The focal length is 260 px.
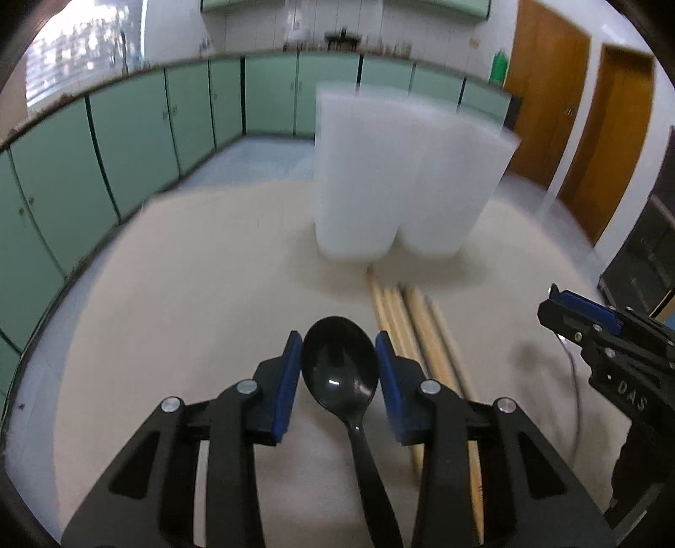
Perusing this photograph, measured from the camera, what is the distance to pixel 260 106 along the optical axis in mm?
1687

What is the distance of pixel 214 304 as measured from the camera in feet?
0.532

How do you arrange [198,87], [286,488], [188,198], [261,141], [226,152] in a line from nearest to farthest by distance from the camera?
[286,488], [188,198], [198,87], [226,152], [261,141]

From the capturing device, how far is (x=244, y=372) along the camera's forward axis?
0.133 meters

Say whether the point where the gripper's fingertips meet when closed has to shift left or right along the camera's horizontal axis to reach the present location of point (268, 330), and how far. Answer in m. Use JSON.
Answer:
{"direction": "left", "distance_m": 0.043}

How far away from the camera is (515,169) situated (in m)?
2.020

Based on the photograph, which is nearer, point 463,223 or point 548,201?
point 463,223

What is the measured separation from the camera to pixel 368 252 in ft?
0.640

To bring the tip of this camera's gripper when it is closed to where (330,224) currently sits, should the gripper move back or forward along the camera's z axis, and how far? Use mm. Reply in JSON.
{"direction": "forward", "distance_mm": 51}

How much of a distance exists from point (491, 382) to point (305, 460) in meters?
0.122

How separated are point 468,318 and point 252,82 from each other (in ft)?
7.237

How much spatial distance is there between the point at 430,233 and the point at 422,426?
16.7cm

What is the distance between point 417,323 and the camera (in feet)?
0.537

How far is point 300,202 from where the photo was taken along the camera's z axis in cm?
25.5

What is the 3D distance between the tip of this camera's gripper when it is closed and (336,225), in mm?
86

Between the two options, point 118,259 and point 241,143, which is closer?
point 118,259

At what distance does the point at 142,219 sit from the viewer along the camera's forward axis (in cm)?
22.6

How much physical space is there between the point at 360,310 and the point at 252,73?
85.66 inches

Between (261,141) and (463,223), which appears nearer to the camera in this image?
(463,223)

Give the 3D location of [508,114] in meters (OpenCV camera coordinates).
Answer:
(1.221, -1.170, 1.298)

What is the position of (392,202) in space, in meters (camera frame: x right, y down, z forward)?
(0.035, -0.048, 0.161)

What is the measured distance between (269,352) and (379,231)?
109mm

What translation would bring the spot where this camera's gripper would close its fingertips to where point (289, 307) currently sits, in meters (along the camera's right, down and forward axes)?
(-0.032, -0.015, 0.036)

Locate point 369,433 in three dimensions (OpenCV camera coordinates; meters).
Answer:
(0.016, 0.081, 0.116)

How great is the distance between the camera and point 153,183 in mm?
1076

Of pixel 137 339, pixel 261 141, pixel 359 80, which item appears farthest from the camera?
pixel 261 141

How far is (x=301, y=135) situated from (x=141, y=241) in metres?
1.964
